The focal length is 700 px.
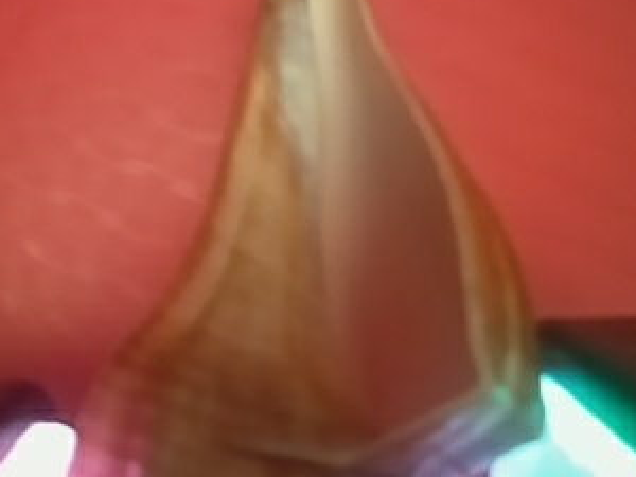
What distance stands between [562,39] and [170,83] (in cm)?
6.5

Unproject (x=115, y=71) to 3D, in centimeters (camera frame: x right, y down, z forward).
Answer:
(-3.1, -2.5, 10.4)

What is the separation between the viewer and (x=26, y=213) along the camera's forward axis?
103mm

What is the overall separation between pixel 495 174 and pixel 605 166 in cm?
2.0

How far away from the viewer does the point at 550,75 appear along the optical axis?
0.379 feet

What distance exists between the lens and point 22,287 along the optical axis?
103mm

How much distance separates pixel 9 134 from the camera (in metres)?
0.102

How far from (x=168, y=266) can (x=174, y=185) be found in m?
0.012

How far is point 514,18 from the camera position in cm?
11.4

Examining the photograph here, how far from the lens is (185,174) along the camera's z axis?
106 millimetres

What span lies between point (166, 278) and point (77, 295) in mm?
14

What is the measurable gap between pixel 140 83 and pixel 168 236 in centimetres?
2.4

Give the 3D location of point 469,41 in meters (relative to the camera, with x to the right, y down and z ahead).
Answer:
(0.025, -0.032, 0.113)

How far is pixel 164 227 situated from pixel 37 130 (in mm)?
24

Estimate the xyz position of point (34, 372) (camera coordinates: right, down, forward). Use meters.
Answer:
(-0.042, 0.020, 0.103)

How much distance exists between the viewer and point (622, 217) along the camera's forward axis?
118 millimetres

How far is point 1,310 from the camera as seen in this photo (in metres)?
0.103

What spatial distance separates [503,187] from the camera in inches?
4.52
